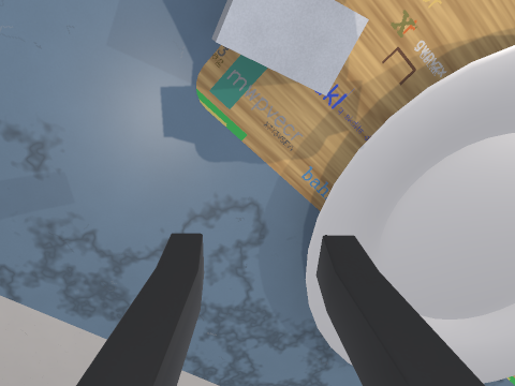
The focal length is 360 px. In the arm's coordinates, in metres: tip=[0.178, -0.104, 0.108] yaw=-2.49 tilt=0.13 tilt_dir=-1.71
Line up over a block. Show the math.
Block: at (292, 36)
Spot straight below the gripper: (234, 161)
Error right in the picture ~ 0.017 m
Error up in the picture ~ 0.064 m
Picture right, in the arm's axes = (cos(yaw), sin(yaw)) = (cos(-2.49), sin(-2.49)) = (-0.795, -0.606)
Picture up, in the arm's axes = (-sin(yaw), cos(yaw)) = (0.606, -0.795)
Move = error right * picture right + error up * picture up = 0.017 * (-0.795, -0.606) + 0.064 * (0.606, -0.795) = (0.025, -0.061) m
New position = tip + move = (0.178, -0.104) + (0.025, -0.061) = (0.203, -0.165) m
Distance to move = sqrt(0.025**2 + (-0.061)**2) = 0.066 m
Lined up before the move (within 0.02 m)? 0.066 >= 0.02, so no
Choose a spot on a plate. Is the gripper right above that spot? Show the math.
Plate: at (467, 210)
Spot straight below the gripper: (234, 161)
Error right in the picture ~ 0.138 m
Error up in the picture ~ -0.032 m
Picture right, in the arm's axes = (cos(yaw), sin(yaw)) = (cos(-2.49), sin(-2.49)) = (-0.795, -0.606)
Picture up, in the arm's axes = (-sin(yaw), cos(yaw)) = (0.606, -0.795)
Move = error right * picture right + error up * picture up = 0.138 * (-0.795, -0.606) + (-0.032) * (0.606, -0.795) = (-0.129, -0.058) m
New position = tip + move = (0.178, -0.104) + (-0.129, -0.058) = (0.049, -0.162) m
Distance to move = sqrt((-0.129)**2 + (-0.058)**2) = 0.141 m
Lined up (within 0.02 m)? 0.141 >= 0.02, so no
